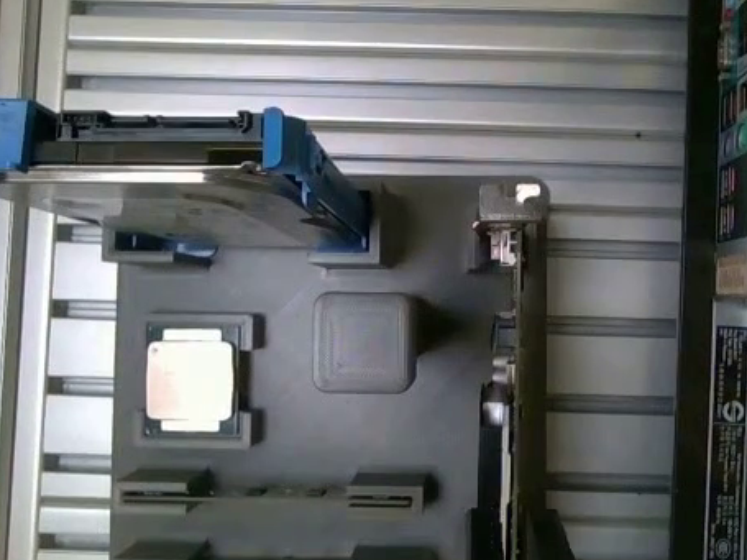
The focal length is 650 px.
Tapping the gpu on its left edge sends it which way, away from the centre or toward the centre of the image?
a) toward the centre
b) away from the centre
b

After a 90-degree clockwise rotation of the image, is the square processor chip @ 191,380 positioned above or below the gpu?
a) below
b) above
b

